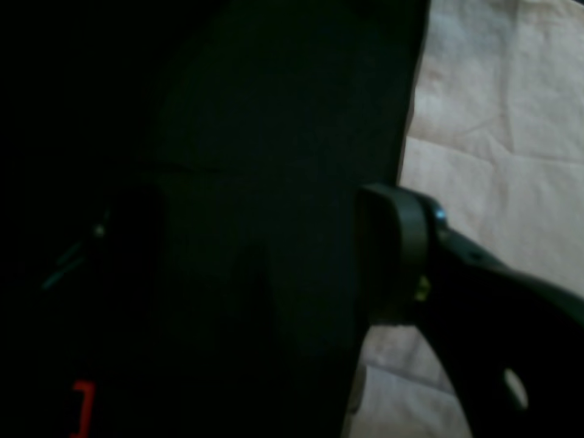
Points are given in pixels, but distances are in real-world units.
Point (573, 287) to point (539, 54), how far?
In the real scene, point (573, 287) and point (539, 54) are separated by 0.151 m, point to point.
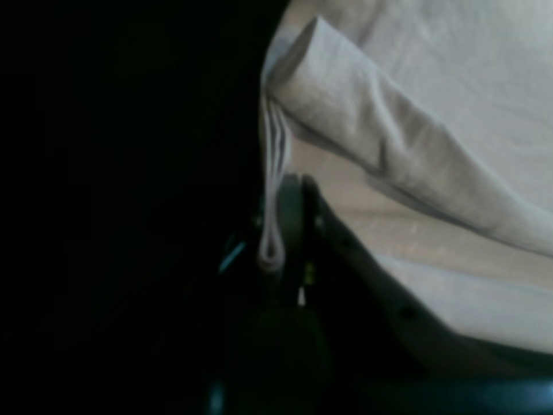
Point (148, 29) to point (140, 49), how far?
In the real scene, point (148, 29) and point (140, 49) are separated by 0.008 m, point to point.
